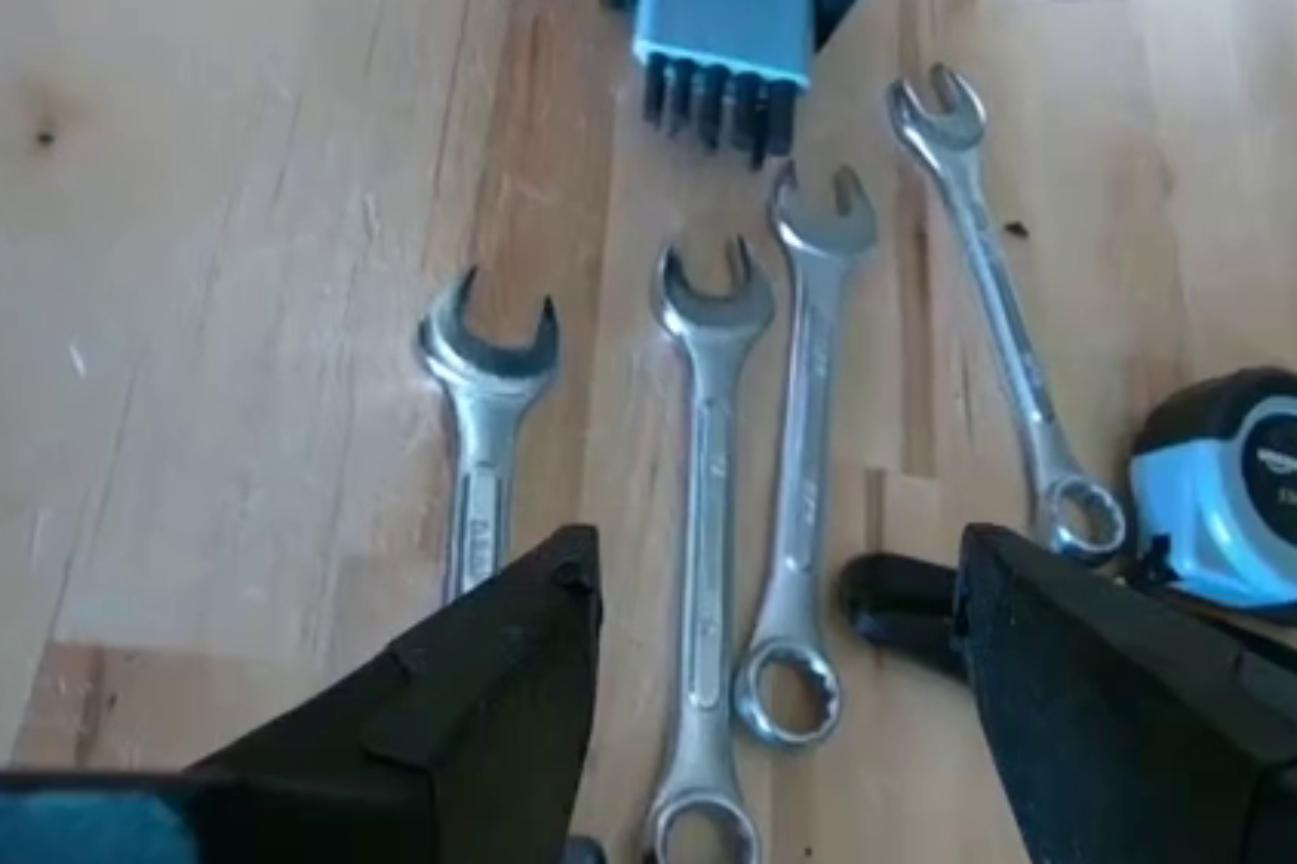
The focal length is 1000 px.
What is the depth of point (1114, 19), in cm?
32.9
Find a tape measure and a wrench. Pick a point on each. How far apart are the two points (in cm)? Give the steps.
Tape measure: at (1267, 515), depth ≈ 23.3 cm
Wrench: at (1077, 518), depth ≈ 24.7 cm
Offset in the image plane ≈ 4.0 cm
Depth offset = 24.7 − 23.3 = 1.4 cm
Straight-line distance = √(offset in the image plane² + depth offset²) = √(4.0² + 1.4²) = 4.2 cm
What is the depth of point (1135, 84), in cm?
32.2
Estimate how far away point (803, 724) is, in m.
0.204
